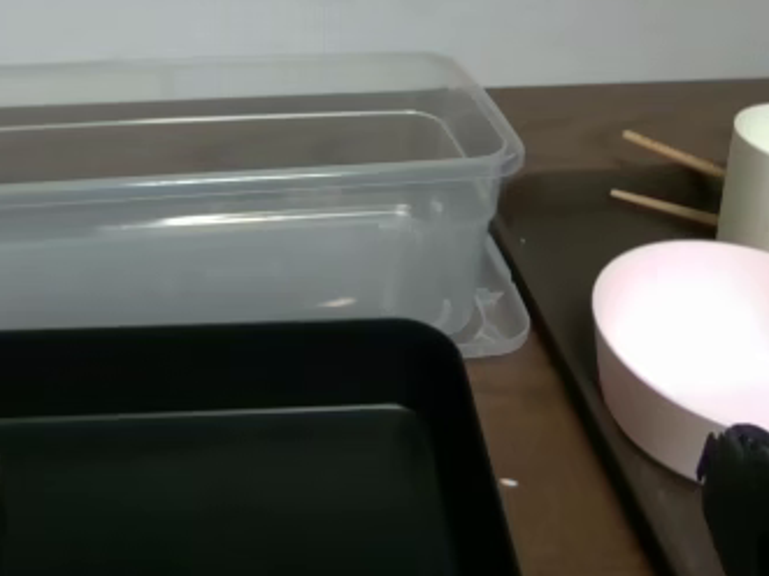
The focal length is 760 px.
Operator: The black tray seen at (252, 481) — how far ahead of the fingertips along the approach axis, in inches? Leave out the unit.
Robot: 5.6
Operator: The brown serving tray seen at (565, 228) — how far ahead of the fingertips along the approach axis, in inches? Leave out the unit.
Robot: 12.8
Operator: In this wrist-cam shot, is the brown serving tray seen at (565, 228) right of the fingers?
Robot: yes
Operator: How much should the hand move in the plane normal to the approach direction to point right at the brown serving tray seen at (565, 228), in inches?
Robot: 5.1 to the right, 5.4 down
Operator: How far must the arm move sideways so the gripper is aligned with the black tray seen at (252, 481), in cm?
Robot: 3.6 to the left
